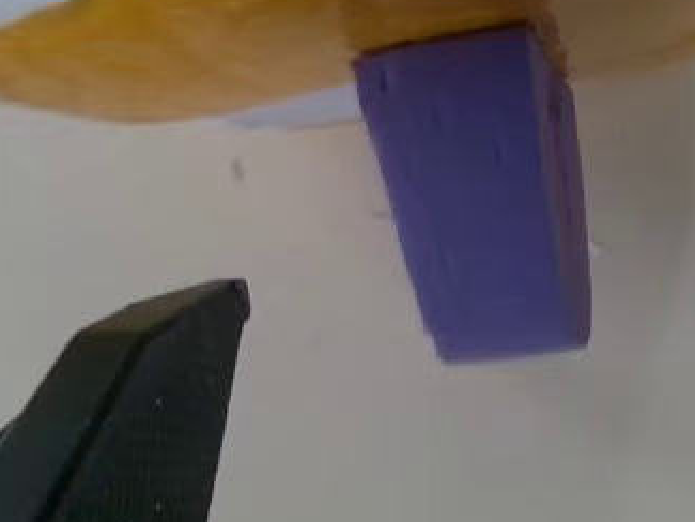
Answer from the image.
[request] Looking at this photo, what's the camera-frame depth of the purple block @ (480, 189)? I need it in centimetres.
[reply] 10.4cm
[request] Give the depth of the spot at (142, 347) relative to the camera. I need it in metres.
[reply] 0.079m
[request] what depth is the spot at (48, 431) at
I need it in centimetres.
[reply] 7.0cm
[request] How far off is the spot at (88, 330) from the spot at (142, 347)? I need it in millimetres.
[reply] 7mm
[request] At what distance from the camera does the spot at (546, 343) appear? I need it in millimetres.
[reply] 113mm
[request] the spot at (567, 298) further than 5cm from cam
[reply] Yes
